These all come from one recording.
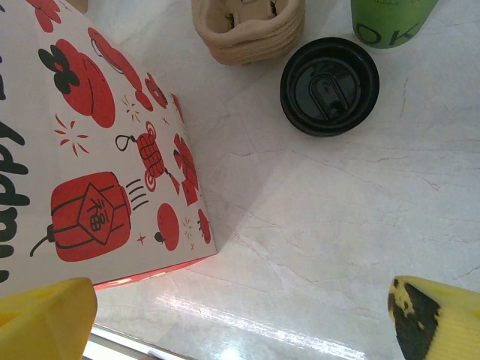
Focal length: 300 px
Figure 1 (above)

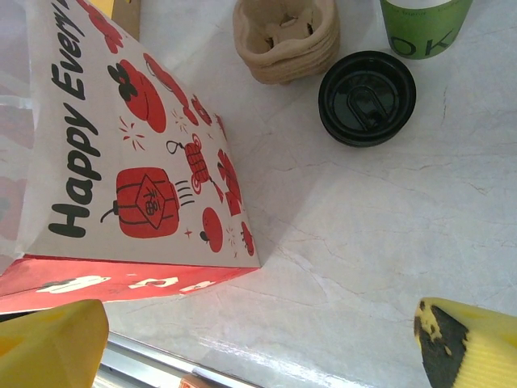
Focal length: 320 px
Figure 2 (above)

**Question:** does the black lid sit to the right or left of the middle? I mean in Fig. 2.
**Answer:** right

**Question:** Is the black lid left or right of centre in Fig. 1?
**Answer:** right

